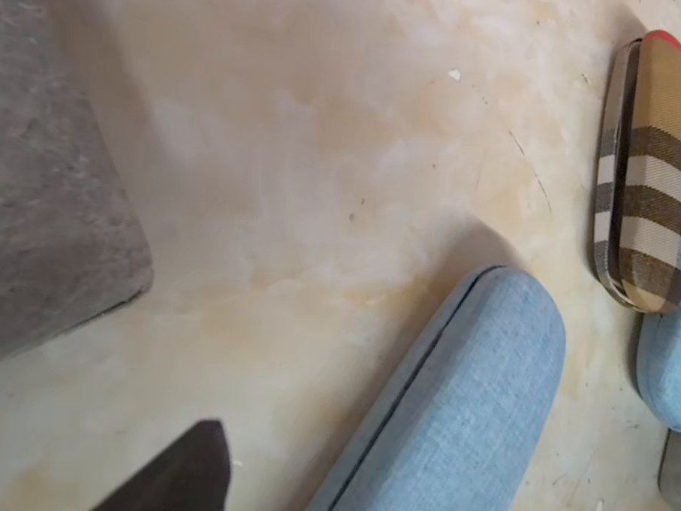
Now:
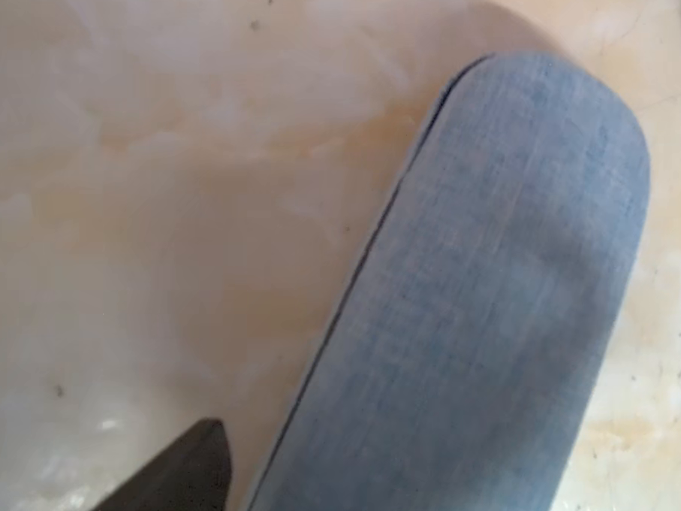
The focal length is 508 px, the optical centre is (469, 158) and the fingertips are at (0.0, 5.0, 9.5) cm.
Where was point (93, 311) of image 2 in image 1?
[221, 396]
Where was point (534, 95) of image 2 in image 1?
[524, 299]
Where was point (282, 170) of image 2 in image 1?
[349, 312]
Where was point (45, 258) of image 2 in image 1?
[202, 356]
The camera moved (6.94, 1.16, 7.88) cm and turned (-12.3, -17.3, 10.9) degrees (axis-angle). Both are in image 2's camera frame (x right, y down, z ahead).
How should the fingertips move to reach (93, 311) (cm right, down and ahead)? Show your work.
Same point in image 1: (221, 396)
Lens distortion: small
With the camera's turn undone = (221, 396) rotated by (12.3, 17.3, -10.9) degrees = (433, 283)
Shift in x = 433 - 93 = 340 px
Pixels from centre = 433 - 469 = -36 px
Depth = (focal length * move right - pixels from centre * move ahead) / shift = (508 * 6.94 - (-36) * 7.88) / 340 = (3525.52 - (-283.68)) / 340 = 3809.2 / 340 = 11.2 cm
Right of the camera ≈ -8.3 cm
Down from the camera ≈ 3.2 cm
Offset = (right, down, depth) - fingertips = (-8.3, 3.2, 11.2) - (0.0, 5.0, 9.5) = (-8.3, -1.8, 1.7) cm
Between the fingers? no
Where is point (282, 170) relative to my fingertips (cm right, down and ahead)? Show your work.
Same point in image 1: (349, 312)
Lens distortion: small
With the camera's turn undone = (349, 312) rotated by (12.3, 17.3, -10.9) degrees = (525, 201)
Shift in x = 525 - 282 = 243 px
Pixels from centre = 525 - 469 = 56 px
Depth = (focal length * move right - pixels from centre * move ahead) / shift = (508 * 6.94 - 56 * 7.88) / 243 = (3525.52 - 441.28) / 243 = 3084.24 / 243 = 12.7 cm
Right of the camera = (x - centre x) * depth / focal length = (282 - 469) * 12.7 / 508 = -4.7 cm
Down from the camera = (y - centre y) * depth / focal length = (170 - 158) * 12.7 / 508 = 0.3 cm
Offset = (right, down, depth) - fingertips = (-4.7, 0.3, 12.7) - (0.0, 5.0, 9.5) = (-4.7, -4.7, 3.2) cm
Between the fingers? no
